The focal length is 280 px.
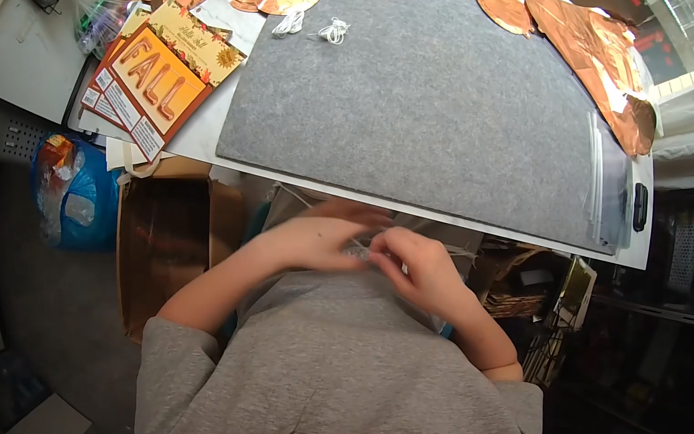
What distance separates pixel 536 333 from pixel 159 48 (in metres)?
1.07

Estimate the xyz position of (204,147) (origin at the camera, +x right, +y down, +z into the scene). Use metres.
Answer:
(-0.160, -0.074, 0.276)

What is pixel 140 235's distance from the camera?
0.66 m

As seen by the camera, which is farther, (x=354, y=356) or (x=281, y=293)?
(x=281, y=293)

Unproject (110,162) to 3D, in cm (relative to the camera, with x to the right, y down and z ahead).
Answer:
(-63.2, -12.6, 53.0)

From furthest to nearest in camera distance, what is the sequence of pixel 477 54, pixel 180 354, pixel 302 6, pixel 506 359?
pixel 506 359 → pixel 477 54 → pixel 302 6 → pixel 180 354

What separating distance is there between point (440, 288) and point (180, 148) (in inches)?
13.34

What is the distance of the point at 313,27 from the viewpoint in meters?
0.28

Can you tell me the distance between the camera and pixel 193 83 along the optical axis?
0.26 metres

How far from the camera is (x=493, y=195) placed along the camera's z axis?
1.002 feet

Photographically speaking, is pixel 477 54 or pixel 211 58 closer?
pixel 211 58

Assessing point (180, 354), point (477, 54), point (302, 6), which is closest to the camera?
point (180, 354)

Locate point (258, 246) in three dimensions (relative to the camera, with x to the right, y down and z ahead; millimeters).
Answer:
(-112, 38, 340)

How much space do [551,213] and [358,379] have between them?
33.2cm

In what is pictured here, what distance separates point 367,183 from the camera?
28.7cm

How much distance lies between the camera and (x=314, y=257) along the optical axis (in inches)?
13.37

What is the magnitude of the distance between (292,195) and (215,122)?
0.741 feet

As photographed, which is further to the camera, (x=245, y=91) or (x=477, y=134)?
(x=477, y=134)

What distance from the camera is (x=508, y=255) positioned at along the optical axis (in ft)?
2.19

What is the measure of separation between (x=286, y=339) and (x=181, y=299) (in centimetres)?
17.5

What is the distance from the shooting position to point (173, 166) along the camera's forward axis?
0.57m

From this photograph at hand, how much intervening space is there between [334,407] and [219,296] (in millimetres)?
201

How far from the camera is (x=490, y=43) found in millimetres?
305
